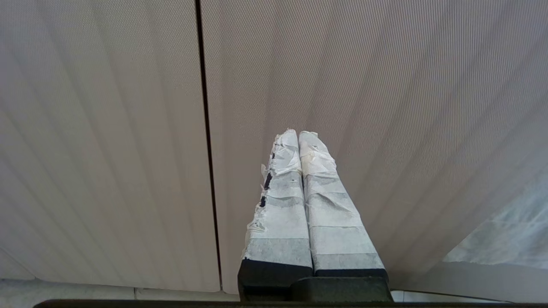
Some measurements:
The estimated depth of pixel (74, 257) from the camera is 53.9 cm.
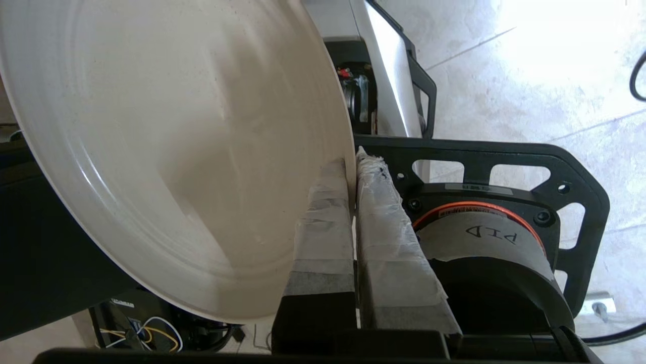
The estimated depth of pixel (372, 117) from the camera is 87.1 cm.
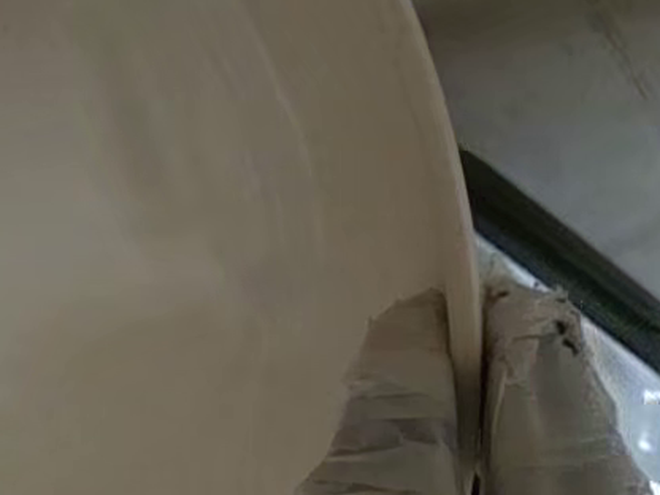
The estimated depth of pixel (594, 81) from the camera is 76.5 cm.
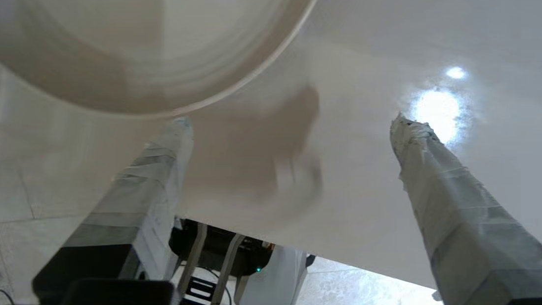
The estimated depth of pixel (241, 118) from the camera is 17.1 cm.
